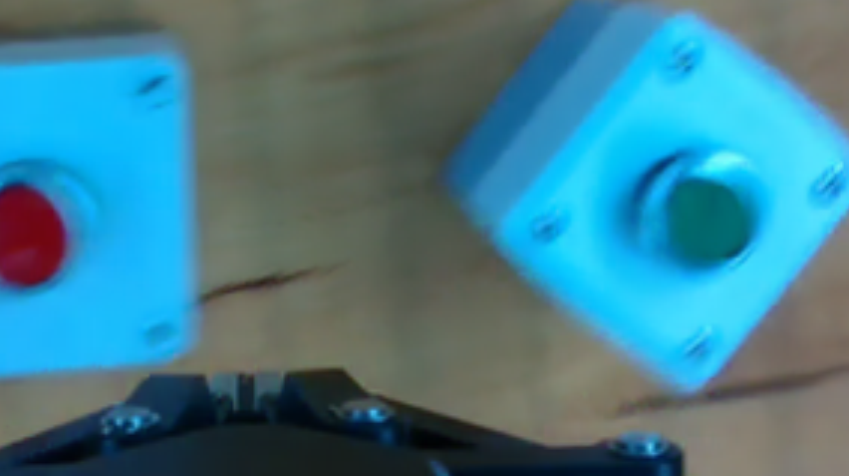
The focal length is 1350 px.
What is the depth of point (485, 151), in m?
0.390
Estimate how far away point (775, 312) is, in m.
0.433
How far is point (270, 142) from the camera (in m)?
0.410
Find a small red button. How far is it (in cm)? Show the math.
Pixel: (22, 226)
Edge pixels: (23, 187), (23, 285)
Span in pixels = 285 − 187 = 98 px
True span ≈ 2.3 cm
Distance from the camera = focal length × true span / span in pixels = 1350 × 2.3 / 98 = 31.7 cm
